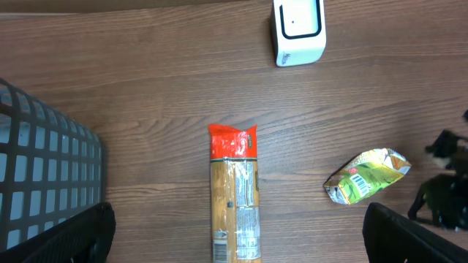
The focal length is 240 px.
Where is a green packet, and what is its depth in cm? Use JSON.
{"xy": [379, 166], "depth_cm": 40.7}
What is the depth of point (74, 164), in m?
0.334
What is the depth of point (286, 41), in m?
0.429
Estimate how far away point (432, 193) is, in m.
0.328
